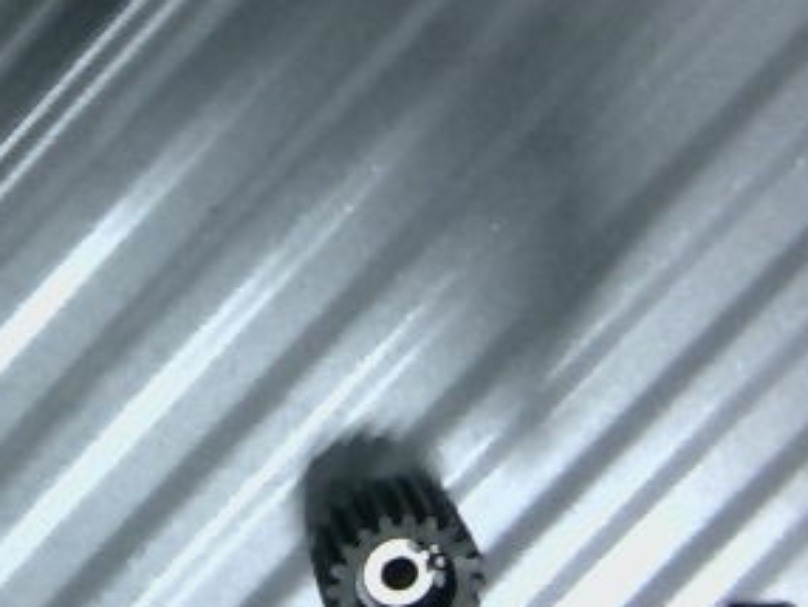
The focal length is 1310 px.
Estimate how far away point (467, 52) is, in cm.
17.2
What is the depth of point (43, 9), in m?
0.169
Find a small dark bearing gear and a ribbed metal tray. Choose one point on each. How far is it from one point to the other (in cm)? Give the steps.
Small dark bearing gear: at (399, 571), depth: about 17.3 cm
Ribbed metal tray: at (569, 55), depth: about 17.3 cm
Gap across the image: about 7.2 cm
Depth gap = 17.3 - 17.3 = 0.0 cm
Distance = sqrt(gap across the image^2 + depth gap^2) = sqrt(7.2^2 + 0.0^2) = 7.2 cm
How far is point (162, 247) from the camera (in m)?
0.174
